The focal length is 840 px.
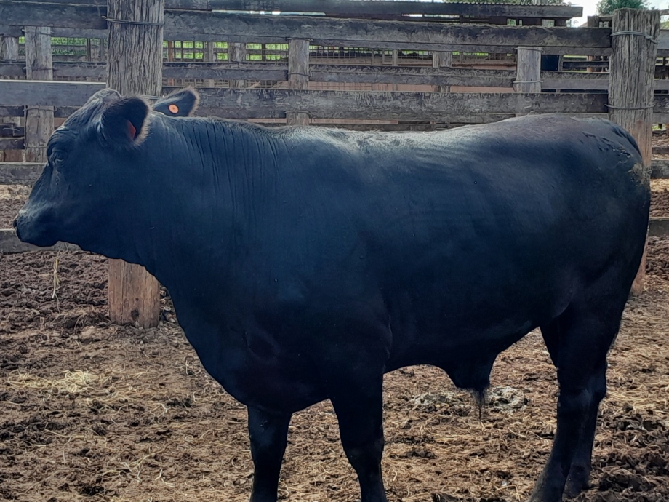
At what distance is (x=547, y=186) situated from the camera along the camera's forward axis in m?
3.32

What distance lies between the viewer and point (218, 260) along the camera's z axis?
3044mm

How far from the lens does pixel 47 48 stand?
370 inches

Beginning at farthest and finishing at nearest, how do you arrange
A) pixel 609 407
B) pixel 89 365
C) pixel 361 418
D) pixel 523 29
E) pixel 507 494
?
pixel 523 29 > pixel 89 365 > pixel 609 407 > pixel 507 494 > pixel 361 418

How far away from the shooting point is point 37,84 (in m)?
5.42

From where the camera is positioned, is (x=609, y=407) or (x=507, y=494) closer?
(x=507, y=494)

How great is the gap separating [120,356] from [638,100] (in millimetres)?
4135

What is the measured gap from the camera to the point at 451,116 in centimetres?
643

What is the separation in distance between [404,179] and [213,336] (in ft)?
2.97

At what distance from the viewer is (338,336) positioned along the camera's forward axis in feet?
9.45

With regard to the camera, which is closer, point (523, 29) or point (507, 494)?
point (507, 494)

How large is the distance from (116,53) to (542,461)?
11.7 ft

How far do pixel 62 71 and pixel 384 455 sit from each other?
31.4 feet

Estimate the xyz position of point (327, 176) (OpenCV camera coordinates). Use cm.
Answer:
(-2, -27, 309)

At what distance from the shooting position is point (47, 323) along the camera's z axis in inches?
235

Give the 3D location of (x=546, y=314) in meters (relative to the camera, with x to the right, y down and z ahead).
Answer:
(0.86, 0.26, 3.36)

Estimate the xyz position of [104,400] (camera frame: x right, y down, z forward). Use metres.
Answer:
(-1.25, 0.82, 4.70)

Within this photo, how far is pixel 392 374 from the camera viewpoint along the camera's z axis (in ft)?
17.0

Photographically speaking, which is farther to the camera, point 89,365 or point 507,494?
point 89,365

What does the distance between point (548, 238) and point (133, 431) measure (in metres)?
2.34

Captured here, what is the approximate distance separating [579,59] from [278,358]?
1670 cm

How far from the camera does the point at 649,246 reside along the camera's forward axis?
804 cm

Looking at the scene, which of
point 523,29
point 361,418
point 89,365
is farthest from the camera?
point 523,29
